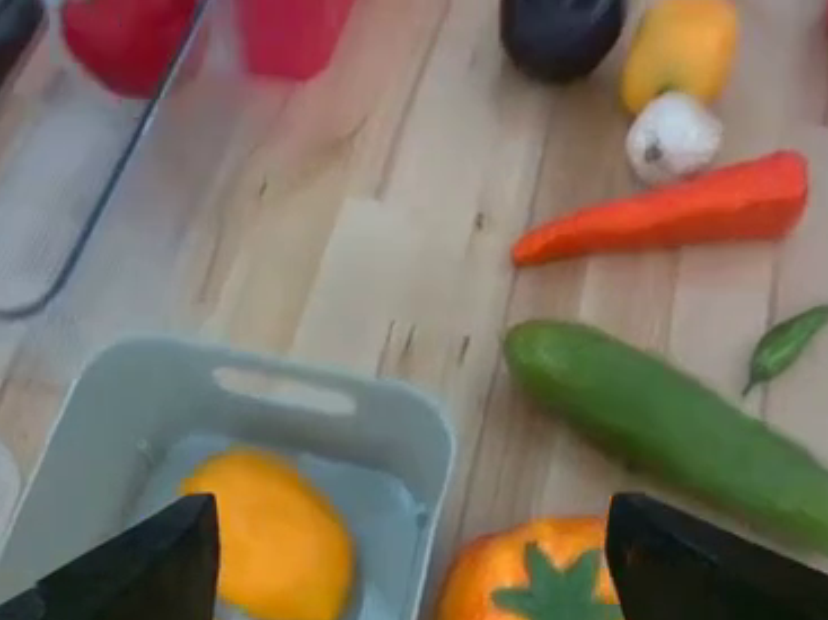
Would the lemon at <271, 539> appear on the right or left if this photo were shown unmirrored?
Left

Turned upside down by a half turn, would the image show the lemon at <271, 539> in its left half?
No

